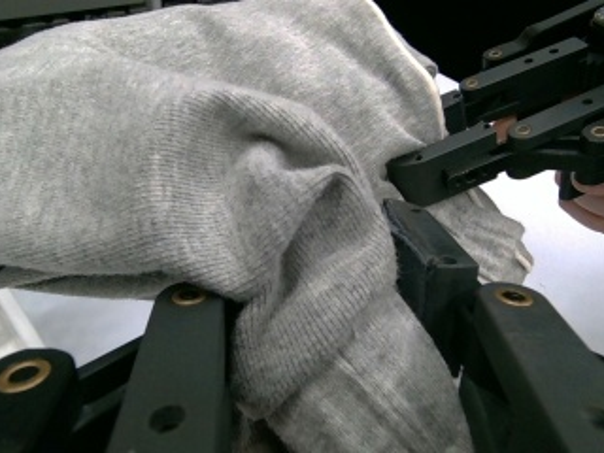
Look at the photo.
Query: Checking: how far is the grey garment @ 210,189 from my camera right now?
A. 8.1 centimeters
B. 4.2 centimeters
Result: A.
Query: Is point 580,234 further away from the camera than point 12,89?
A. Yes
B. No
Result: A.
Query: For point 506,61 and point 123,284, which is farther from the camera?
A. point 123,284
B. point 506,61
Result: B.
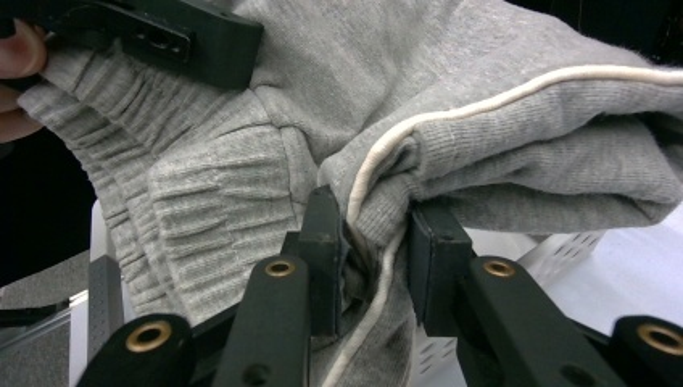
Query: Checking: how far is the piped hem @ 484,121 from my camera right now?
A. 3.5 centimeters
B. 6.7 centimeters
Result: B.
Query: Is point 324,244 further away from the camera than point 144,54?
A. No
B. Yes
Result: A.
Query: For point 298,31 and point 653,307, which is farther from the camera?
A. point 653,307
B. point 298,31
Result: A.
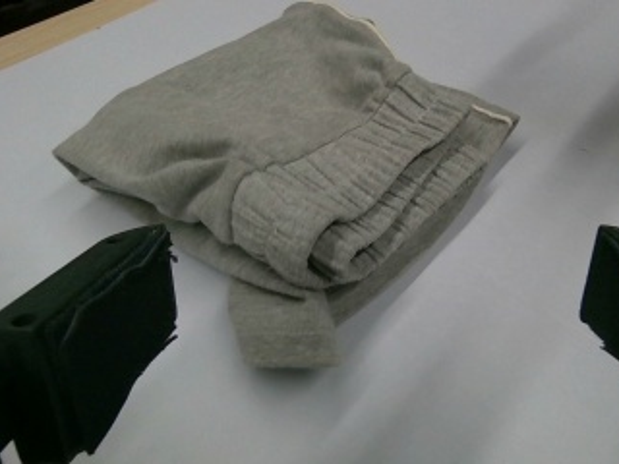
Query: Checking: how far is the ribbed elastic waistband @ 362,194 from my camera right now?
A. 37.1 centimeters
B. 19.4 centimeters
Result: B.
Query: Is point 540,28 further away from the camera than point 244,397?
A. No
B. Yes
Result: B.
Query: For point 302,26 and point 391,231, which is farther from the camera?
A. point 391,231
B. point 302,26
Result: B.
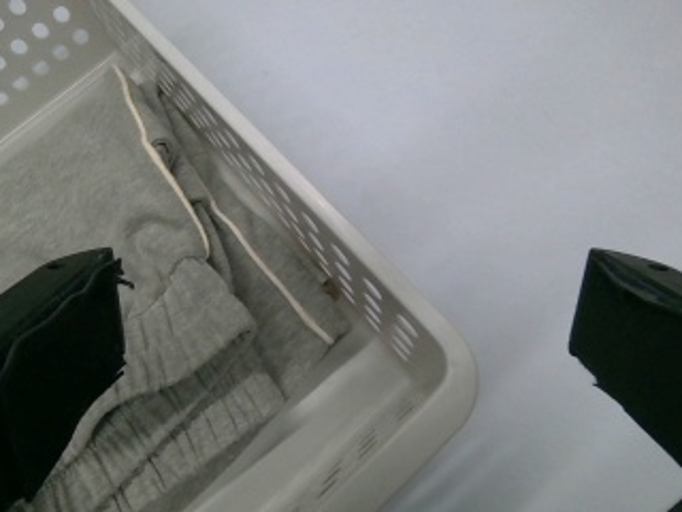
Query: Checking: how far is the grey garment @ 71,212 from my camera right now?
A. 4.8 centimeters
B. 22.2 centimeters
C. 2.2 centimeters
D. 10.3 centimeters
Result: B.
Query: Is point 348,37 further away from the camera than point 450,282?
A. Yes
B. No
Result: A.
